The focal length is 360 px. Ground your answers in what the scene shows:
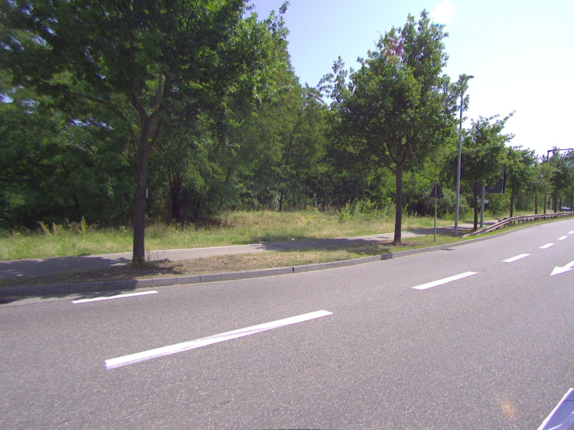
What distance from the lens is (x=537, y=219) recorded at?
123 feet

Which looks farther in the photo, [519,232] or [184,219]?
[519,232]

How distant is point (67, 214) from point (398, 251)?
14.9 m

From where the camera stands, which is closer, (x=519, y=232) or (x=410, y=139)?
(x=410, y=139)

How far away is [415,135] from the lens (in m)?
14.6

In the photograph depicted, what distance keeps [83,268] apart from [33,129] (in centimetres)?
938

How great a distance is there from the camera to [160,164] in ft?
58.0

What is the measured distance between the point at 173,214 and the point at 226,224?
3.29 meters

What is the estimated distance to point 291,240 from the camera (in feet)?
51.0

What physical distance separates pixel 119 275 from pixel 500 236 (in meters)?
20.8

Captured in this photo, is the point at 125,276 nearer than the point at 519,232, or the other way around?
the point at 125,276

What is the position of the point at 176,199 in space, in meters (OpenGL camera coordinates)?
(-6.27, 0.85, -20.56)

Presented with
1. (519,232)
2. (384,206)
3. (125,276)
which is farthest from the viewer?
(384,206)

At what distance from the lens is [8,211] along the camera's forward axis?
48.0ft

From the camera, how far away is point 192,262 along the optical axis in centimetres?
957

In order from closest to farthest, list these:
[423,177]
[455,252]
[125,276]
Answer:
[125,276], [455,252], [423,177]

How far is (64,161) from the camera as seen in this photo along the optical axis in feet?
49.3

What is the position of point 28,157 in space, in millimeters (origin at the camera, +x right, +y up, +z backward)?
(-12742, 2742, -18073)

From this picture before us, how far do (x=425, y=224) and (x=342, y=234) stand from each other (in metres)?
10.6

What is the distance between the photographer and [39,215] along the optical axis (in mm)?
17282

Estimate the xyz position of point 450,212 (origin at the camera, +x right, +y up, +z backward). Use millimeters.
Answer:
(16407, 211, -35106)

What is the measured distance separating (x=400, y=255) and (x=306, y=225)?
7.15 metres

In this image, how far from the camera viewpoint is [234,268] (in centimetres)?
892
